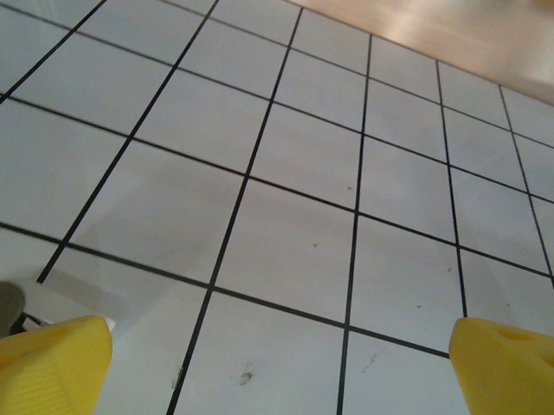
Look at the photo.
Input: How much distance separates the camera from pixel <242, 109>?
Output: around 32.7 cm
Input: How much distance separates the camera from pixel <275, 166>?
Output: around 30.1 cm
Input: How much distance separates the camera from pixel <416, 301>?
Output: around 26.7 cm
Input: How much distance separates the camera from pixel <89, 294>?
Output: around 21.0 cm
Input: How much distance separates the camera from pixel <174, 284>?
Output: around 22.6 cm
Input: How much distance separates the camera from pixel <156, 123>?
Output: around 29.2 cm
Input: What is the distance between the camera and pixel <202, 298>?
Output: around 22.6 cm
